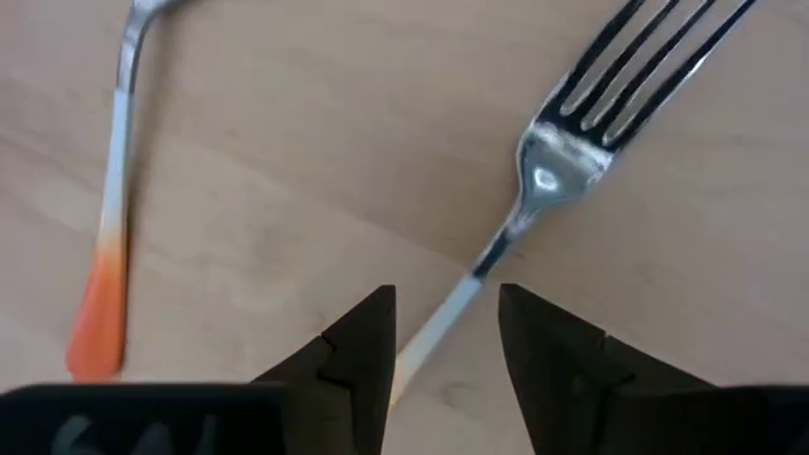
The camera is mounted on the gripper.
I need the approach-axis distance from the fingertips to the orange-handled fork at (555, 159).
1.9 centimeters
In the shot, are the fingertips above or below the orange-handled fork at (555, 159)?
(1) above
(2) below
(2) below
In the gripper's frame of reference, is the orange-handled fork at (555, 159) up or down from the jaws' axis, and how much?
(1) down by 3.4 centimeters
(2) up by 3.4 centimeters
(2) up by 3.4 centimeters
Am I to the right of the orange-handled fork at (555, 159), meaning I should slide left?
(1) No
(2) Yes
(1) No
